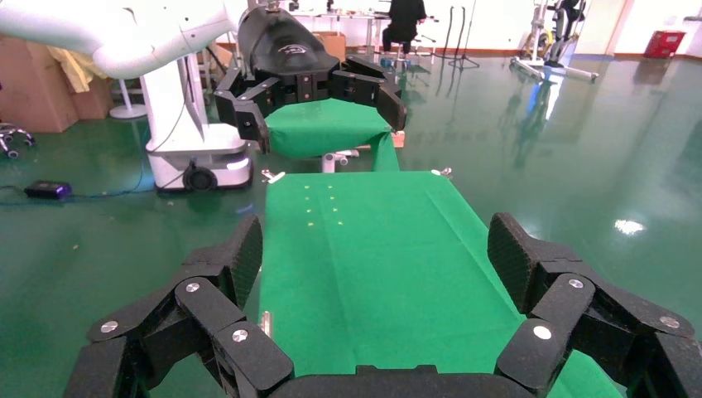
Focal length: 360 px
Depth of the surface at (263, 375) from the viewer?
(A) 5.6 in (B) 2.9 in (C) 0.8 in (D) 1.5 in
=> B
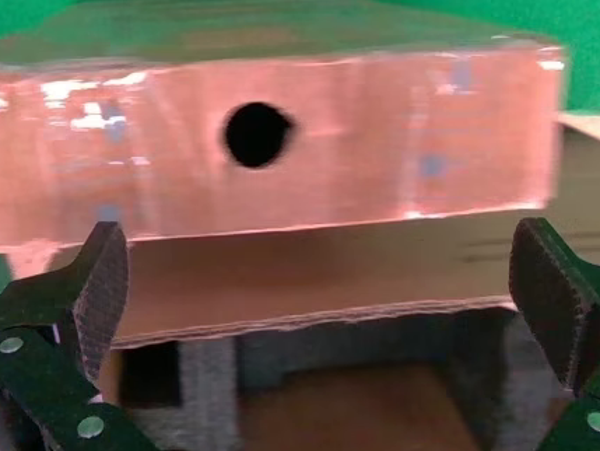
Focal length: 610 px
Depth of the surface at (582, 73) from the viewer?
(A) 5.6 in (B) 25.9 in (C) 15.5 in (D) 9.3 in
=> C
